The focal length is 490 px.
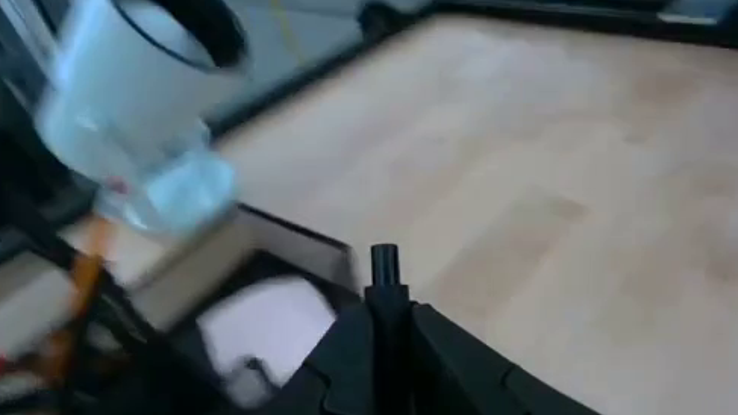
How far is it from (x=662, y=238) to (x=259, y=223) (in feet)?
0.859

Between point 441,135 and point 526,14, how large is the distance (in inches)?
10.82

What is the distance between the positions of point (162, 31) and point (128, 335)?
0.198m

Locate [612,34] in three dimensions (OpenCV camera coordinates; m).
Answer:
(0.271, -0.193, 0.568)

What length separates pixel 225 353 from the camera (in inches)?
11.42

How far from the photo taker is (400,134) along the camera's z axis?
0.474 m

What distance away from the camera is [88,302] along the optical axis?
22.0 centimetres

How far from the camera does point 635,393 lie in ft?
0.799

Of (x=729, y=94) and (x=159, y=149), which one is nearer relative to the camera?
(x=159, y=149)

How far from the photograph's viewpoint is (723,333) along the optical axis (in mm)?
263

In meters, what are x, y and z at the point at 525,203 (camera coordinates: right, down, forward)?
(0.115, -0.002, 0.369)

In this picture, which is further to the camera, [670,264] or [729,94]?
[729,94]

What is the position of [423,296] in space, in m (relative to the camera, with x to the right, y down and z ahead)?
(0.034, 0.057, 0.313)

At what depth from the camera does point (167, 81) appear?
0.314m

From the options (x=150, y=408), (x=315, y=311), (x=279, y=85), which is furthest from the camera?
(x=279, y=85)

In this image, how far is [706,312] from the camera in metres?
0.274

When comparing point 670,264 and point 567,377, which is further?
point 670,264

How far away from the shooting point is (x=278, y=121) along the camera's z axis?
0.534 metres

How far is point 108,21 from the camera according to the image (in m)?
0.293

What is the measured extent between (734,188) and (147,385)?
39.5 cm

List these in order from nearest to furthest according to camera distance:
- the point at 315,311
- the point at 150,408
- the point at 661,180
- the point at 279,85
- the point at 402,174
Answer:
the point at 150,408 < the point at 315,311 < the point at 661,180 < the point at 402,174 < the point at 279,85

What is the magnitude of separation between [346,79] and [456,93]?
14.1cm

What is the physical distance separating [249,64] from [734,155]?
36.8cm
